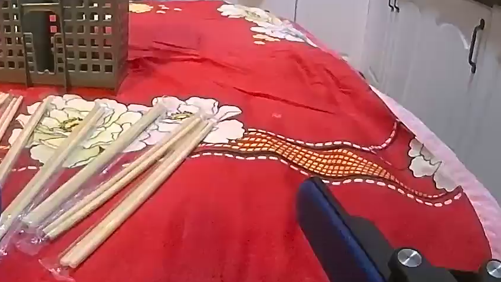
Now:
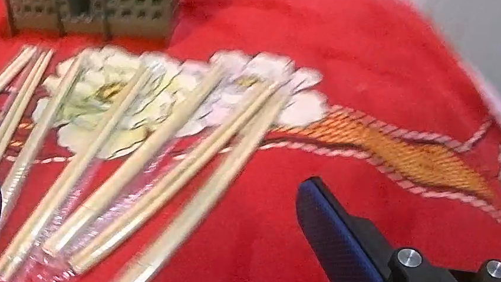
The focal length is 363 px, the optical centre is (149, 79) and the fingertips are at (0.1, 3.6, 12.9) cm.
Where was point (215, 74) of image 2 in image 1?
[155, 111]
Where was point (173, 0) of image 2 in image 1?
[121, 59]
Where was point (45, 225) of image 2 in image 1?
[22, 209]
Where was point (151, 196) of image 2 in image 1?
[103, 189]
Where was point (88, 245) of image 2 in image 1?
[57, 219]
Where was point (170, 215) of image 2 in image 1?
[118, 200]
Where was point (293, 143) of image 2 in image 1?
[217, 153]
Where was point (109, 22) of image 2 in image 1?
[69, 74]
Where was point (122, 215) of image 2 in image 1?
[82, 200]
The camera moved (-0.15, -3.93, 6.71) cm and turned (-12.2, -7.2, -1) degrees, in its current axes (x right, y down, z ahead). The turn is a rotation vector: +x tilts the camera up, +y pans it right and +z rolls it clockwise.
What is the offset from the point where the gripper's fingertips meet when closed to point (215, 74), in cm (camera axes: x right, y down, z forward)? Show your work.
In image 1: (155, 111)
Lens distortion: small
Corrected for the turn = (155, 111) rotated by (12.2, 7.2, 1) degrees = (201, 34)
Shift in y = 34 - 74 = -40 px
Pixels from centre = 34 - 79 = -45 px
Depth = (focal length * move down - pixels from centre * move ahead) / shift = (363 * (-3.93) - (-45) * 6.71) / (-40) = (-1426.59 - (-301.95)) / (-40) = -1124.64 / (-40) = 28.1 cm
Right of the camera = (x - centre x) * depth / focal length = (215 - 149) * 28.1 / 363 = 5.1 cm
Down from the camera = (y - centre y) * depth / focal length = (74 - 79) * 28.1 / 363 = -0.4 cm
From the fingertips = (right, down, depth) - fingertips = (5.1, -0.4, 28.1) - (0.1, 3.6, 12.9) = (5.0, -4.0, 15.2) cm
Is that point where the fingertips would close? no
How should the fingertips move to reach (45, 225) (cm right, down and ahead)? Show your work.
In image 1: (22, 209)
Lens distortion: significant, but it mostly cancels in the depth
Corrected for the turn = (22, 209) rotated by (12.2, 7.2, 1) degrees = (75, 122)
Shift in y = 122 - 225 = -103 px
Pixels from centre = 122 - 79 = 43 px
Depth = (focal length * move down - pixels from centre * move ahead) / shift = (363 * (-3.93) - 43 * 6.71) / (-103) = (-1426.59 - 288.53) / (-103) = -1715.12 / (-103) = 16.7 cm
Right of the camera: about -5.2 cm
Down from the camera: about 7.3 cm
From the fingertips = (right, down, depth) - fingertips = (-5.2, 7.3, 16.7) - (0.1, 3.6, 12.9) = (-5.3, 3.7, 3.8) cm
Is that point where the fingertips would close? no
